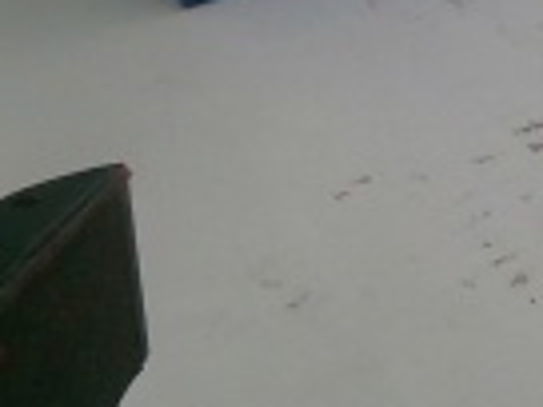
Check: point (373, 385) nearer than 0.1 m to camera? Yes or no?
no
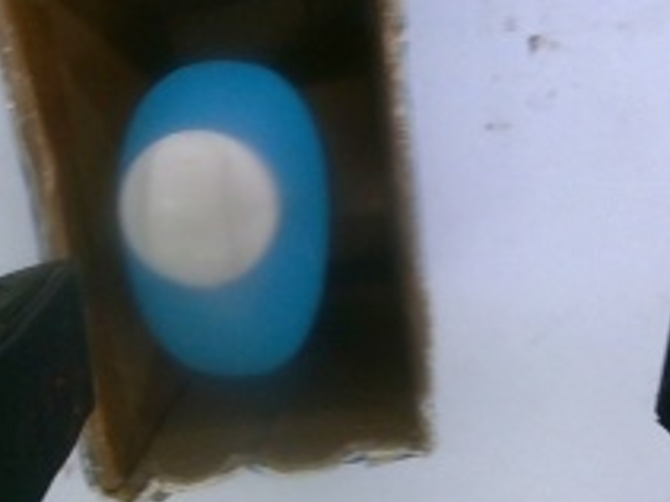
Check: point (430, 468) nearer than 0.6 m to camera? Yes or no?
yes
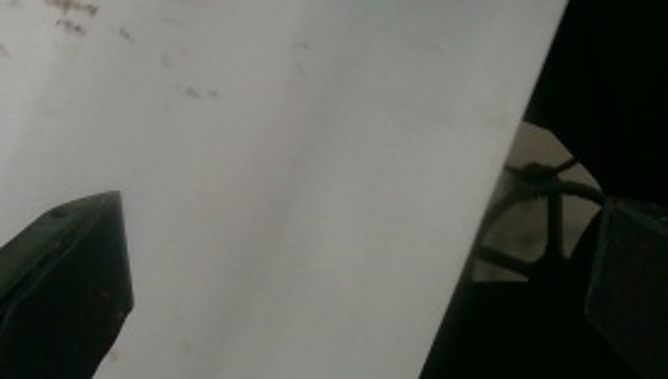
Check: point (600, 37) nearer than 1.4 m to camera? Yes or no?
yes
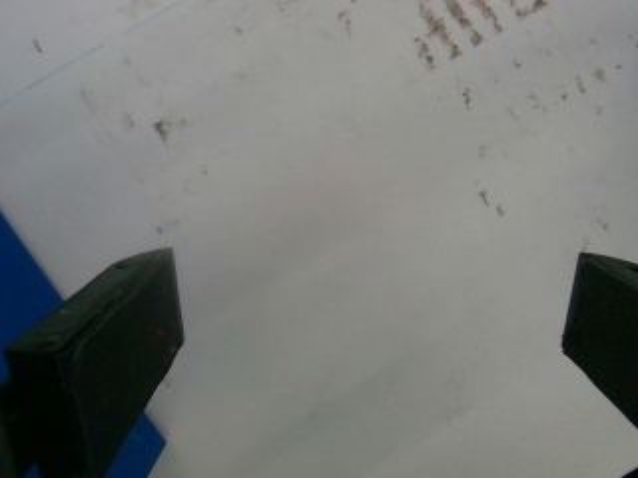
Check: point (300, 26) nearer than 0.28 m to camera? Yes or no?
yes
